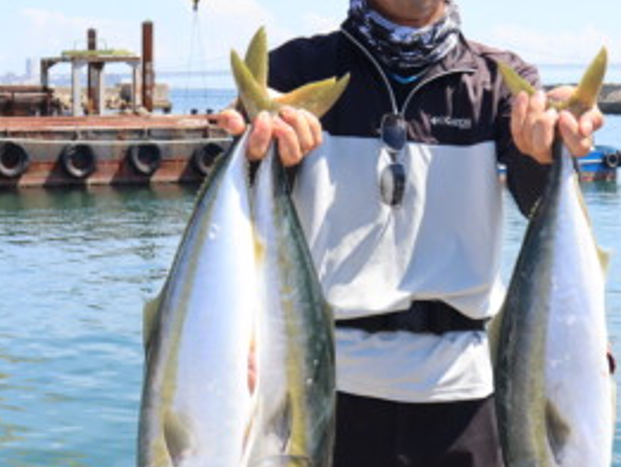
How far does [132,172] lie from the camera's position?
3250 cm

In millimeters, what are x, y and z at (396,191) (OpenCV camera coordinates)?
(217, -105, 2945)

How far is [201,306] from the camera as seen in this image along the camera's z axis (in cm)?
272

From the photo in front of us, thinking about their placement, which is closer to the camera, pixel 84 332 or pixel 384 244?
pixel 384 244

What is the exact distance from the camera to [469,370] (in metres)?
2.96

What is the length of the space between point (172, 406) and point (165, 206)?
27.6 m

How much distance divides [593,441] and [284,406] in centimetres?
73

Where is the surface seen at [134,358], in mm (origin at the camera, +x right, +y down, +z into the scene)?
(-1959, 1397, 13301)

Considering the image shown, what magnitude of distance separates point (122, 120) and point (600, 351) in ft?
106

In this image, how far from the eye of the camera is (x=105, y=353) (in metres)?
13.5

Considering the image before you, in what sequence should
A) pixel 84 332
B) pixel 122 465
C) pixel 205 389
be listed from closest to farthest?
pixel 205 389 < pixel 122 465 < pixel 84 332

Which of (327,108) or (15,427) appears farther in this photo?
(15,427)

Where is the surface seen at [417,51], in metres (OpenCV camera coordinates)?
(0.27, -0.46, 2.97)

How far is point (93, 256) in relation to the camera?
2146cm

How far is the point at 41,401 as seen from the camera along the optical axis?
37.7ft

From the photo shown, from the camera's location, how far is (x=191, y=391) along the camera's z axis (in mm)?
2613

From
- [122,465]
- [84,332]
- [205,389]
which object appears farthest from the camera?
[84,332]

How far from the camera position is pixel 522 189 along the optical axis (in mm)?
3126

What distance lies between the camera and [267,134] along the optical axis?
274 cm

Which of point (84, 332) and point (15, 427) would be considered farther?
point (84, 332)

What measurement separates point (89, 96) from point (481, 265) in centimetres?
3737

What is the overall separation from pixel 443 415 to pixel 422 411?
6cm

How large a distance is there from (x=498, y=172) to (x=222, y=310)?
0.86 m
